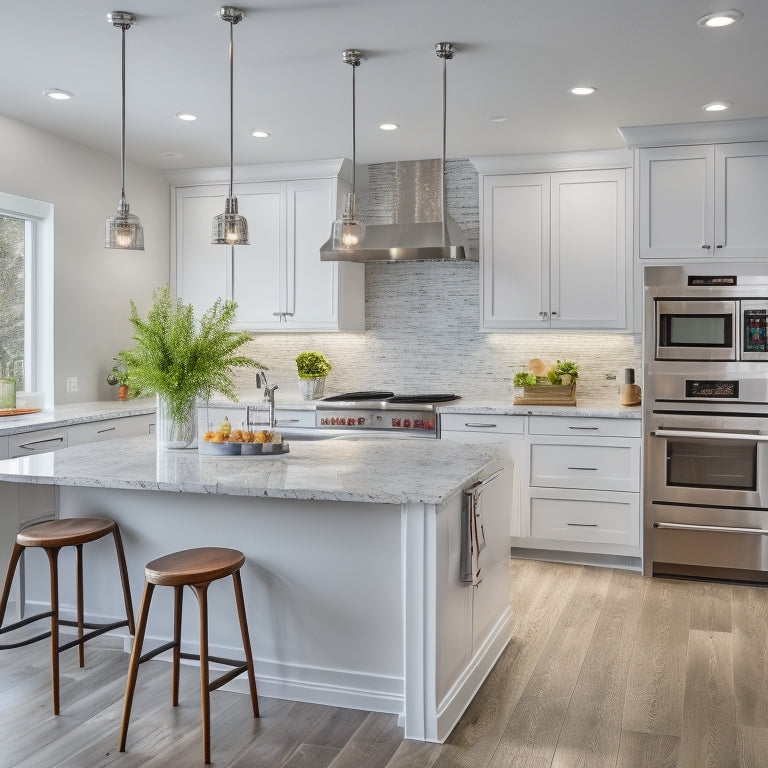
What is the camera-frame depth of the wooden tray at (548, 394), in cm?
513.3
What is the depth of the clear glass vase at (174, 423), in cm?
356.8
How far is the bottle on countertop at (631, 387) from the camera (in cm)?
507.4
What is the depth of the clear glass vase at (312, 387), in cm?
574.2
